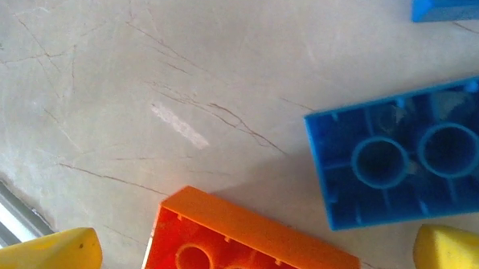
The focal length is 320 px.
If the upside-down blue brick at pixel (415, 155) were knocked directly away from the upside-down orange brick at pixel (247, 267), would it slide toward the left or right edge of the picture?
right
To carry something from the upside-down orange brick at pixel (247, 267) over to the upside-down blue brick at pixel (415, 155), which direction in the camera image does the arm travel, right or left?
right
